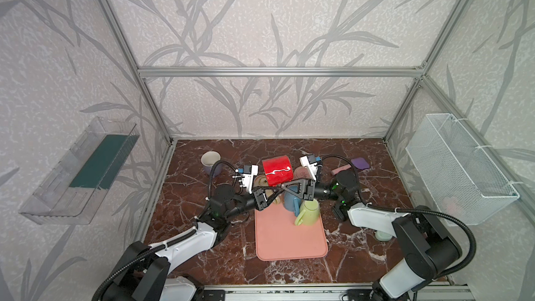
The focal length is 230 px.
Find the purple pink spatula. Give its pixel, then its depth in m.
(360, 162), 1.137 m
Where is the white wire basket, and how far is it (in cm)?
(474, 193), 61.5 cm
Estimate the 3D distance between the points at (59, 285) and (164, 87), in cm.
79.2
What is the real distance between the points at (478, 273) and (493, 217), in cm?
20.7
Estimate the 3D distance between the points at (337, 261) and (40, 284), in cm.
86.9
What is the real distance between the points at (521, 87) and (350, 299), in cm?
78.7
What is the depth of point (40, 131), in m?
0.58
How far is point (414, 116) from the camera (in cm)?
107.1
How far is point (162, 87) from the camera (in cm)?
103.9
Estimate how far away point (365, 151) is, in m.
1.20
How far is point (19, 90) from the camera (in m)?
0.53
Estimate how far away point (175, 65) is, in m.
0.96
